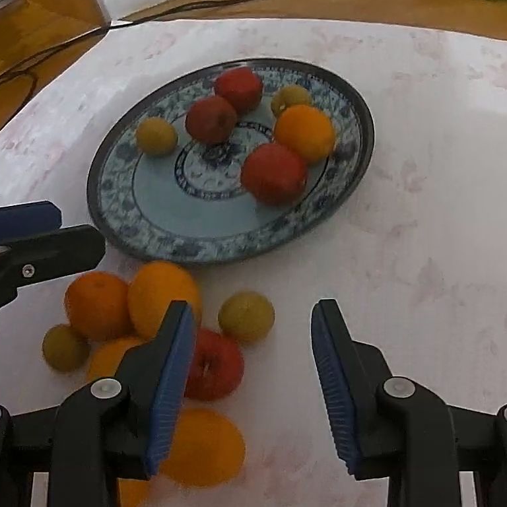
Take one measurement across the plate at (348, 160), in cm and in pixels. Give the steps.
True size ≈ 17.4 cm
Edge pixels: (88, 209), (371, 114)
Apparent size = √((371 − 88)² + (209 − 114)²) = 299 px
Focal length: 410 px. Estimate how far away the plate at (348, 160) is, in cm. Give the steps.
Depth = focal length × true size ÷ apparent size = 410 × 17.4 ÷ 299 = 23.9 cm
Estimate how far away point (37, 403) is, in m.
0.172
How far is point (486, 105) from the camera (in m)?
0.237
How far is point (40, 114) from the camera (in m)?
0.359
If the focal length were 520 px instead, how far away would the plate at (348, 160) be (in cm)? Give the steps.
Depth = focal length × true size ÷ apparent size = 520 × 17.4 ÷ 299 = 30.3 cm
